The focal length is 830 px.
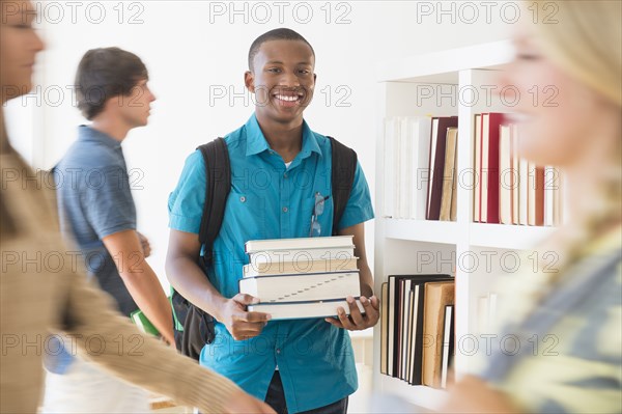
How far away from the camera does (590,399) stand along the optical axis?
2.38 ft

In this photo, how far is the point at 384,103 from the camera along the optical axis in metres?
2.83

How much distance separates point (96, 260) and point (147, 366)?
835mm

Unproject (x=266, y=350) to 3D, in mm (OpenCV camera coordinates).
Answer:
(-125, 407, 2365)

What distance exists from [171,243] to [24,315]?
122 centimetres

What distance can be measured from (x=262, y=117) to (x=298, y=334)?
0.65m

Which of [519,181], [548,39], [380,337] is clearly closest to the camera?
[548,39]

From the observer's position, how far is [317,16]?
4172mm

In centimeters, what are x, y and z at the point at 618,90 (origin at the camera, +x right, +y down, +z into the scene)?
(29, -11, 78)

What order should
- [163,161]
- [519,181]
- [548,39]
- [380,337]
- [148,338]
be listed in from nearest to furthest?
[548,39]
[148,338]
[519,181]
[380,337]
[163,161]

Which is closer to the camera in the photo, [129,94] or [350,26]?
[129,94]

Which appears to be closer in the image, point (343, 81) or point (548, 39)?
point (548, 39)

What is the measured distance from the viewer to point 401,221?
9.09 feet

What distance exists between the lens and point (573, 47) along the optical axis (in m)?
0.78

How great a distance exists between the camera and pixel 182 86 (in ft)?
13.1

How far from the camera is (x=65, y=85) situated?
3.82 meters

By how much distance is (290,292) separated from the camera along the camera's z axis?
7.75 feet

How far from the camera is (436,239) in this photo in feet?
8.63

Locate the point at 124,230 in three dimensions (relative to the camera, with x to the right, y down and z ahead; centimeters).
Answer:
(-50, 6, 222)

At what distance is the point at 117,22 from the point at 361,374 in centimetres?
208

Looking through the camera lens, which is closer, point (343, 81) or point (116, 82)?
point (116, 82)

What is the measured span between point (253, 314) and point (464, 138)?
828 millimetres

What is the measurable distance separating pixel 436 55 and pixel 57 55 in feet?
6.47
